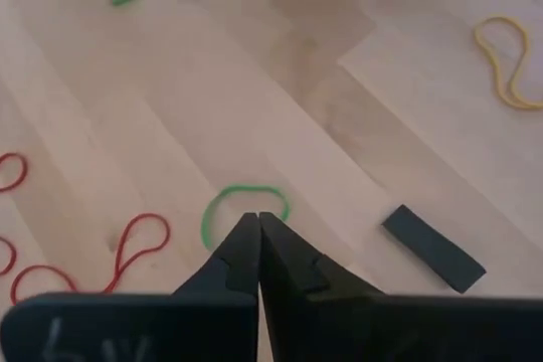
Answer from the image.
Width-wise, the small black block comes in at 2.1cm.
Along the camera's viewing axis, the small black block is 21.2cm out.
